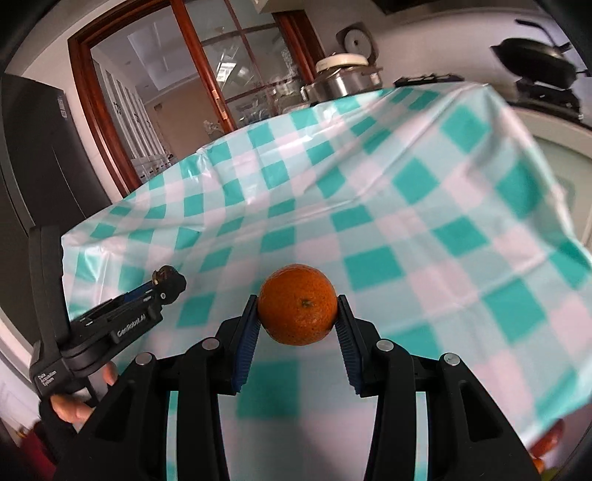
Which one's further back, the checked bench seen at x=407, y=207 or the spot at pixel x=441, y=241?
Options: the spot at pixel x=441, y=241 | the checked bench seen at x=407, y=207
the checked bench seen at x=407, y=207
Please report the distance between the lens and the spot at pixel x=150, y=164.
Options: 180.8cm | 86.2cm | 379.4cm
180.8cm
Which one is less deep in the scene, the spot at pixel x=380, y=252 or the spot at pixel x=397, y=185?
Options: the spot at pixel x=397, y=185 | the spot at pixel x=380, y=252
the spot at pixel x=380, y=252
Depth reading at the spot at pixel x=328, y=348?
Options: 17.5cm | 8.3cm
17.5cm
